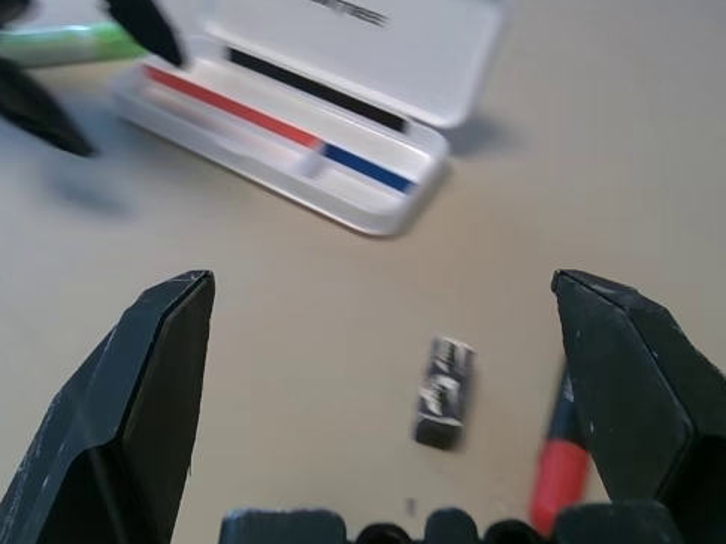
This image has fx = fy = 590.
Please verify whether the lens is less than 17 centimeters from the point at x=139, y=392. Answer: Yes.
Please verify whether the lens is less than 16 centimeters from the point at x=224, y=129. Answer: No.
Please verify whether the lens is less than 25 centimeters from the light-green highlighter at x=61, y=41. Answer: No.
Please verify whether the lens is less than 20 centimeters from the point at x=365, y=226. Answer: No.
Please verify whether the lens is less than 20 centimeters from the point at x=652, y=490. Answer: Yes.
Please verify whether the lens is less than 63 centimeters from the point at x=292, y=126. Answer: Yes.
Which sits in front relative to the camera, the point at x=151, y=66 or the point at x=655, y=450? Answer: The point at x=655, y=450.
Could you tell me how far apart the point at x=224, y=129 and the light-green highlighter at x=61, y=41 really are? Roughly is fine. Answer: 15 centimeters.
